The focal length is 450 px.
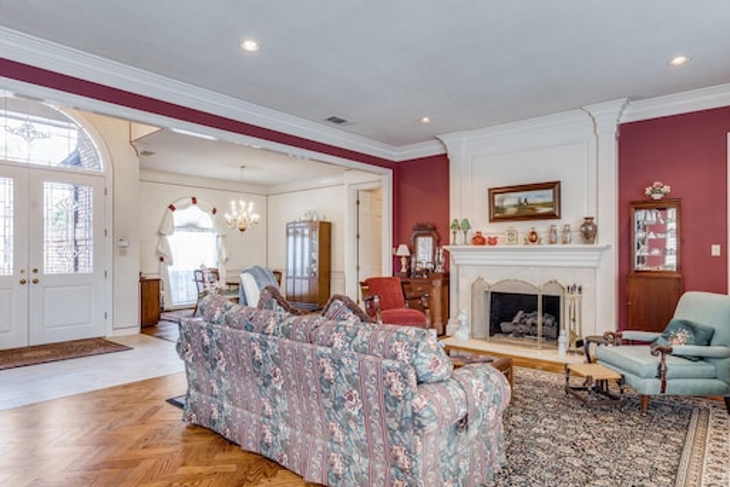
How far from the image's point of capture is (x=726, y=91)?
14.4 feet

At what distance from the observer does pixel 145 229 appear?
29.7ft

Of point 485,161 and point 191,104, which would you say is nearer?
point 191,104

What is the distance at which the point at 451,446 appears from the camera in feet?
7.14

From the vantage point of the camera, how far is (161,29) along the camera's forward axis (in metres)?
3.46

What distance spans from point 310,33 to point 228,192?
7.47 m

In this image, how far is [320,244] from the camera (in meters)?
9.60

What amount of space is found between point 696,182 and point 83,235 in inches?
306

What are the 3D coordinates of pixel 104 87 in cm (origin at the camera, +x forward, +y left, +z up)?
(411, 230, 138)

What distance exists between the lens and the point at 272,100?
199 inches

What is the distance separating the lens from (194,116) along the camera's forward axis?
15.7ft

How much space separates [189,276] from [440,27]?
8.13 metres

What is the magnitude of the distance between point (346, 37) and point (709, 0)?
2513 mm

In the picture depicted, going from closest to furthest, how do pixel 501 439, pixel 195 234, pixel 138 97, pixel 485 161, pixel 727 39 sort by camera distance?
pixel 501 439
pixel 727 39
pixel 138 97
pixel 485 161
pixel 195 234

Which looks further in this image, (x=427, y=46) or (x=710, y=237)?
(x=710, y=237)

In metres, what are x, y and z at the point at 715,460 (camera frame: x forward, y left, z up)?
(2.60, -2.12, -1.32)

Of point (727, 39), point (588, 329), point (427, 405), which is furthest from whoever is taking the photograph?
point (588, 329)

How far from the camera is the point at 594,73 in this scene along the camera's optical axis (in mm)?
4126

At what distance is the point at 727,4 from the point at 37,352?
24.8ft

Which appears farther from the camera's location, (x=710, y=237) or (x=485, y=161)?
(x=485, y=161)

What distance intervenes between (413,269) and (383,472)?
16.2 ft

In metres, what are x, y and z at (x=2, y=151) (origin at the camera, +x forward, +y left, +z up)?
(5.83, 4.51, 1.14)

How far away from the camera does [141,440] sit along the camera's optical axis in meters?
3.09
